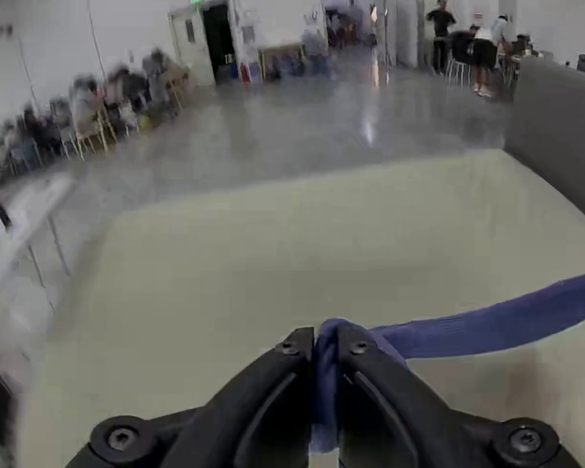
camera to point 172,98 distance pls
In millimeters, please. 4159 mm
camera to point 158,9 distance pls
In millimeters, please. 4268 mm
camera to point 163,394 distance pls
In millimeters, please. 503 mm
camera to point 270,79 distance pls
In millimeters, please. 5420 mm
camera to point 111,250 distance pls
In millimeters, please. 902 mm
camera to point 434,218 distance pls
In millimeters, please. 771 mm
